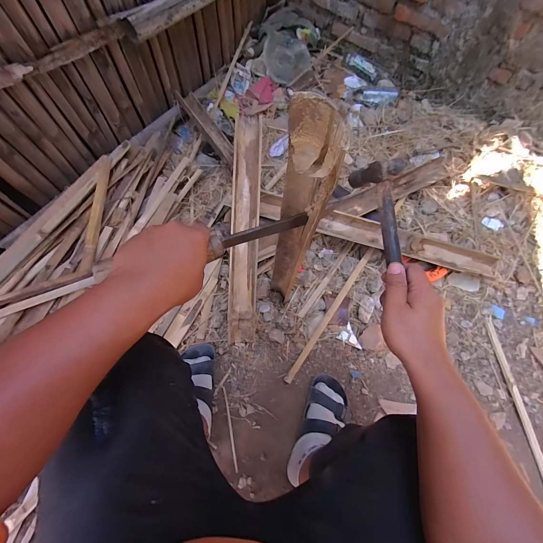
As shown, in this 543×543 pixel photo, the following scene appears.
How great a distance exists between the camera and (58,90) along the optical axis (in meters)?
0.72

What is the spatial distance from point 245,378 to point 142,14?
1.02 meters

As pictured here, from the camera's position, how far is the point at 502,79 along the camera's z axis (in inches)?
40.54

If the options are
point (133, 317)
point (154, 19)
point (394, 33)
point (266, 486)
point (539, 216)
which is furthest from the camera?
point (394, 33)

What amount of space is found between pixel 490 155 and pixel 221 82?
3.385 feet

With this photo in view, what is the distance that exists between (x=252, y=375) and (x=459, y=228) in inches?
30.90

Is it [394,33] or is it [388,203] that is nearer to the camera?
[388,203]

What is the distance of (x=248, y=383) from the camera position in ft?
2.48

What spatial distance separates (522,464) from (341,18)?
1608 millimetres

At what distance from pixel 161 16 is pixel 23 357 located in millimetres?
979

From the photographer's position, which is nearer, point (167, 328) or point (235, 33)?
point (167, 328)

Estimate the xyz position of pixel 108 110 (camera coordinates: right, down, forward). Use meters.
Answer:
(-0.489, -0.482, 0.851)

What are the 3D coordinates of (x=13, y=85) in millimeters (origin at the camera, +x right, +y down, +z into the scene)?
(-579, -417, 637)

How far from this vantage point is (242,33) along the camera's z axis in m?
1.15

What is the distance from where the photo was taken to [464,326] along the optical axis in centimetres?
82.7

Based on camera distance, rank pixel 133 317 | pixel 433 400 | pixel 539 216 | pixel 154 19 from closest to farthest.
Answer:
1. pixel 133 317
2. pixel 433 400
3. pixel 154 19
4. pixel 539 216

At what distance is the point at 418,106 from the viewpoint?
1.14 meters

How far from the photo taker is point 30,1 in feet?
1.98

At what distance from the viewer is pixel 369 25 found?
1112 millimetres

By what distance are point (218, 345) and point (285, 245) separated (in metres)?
0.37

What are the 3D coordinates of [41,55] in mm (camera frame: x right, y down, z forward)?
(-534, -501, 657)

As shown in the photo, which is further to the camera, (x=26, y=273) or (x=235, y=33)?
(x=235, y=33)

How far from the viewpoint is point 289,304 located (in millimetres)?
828
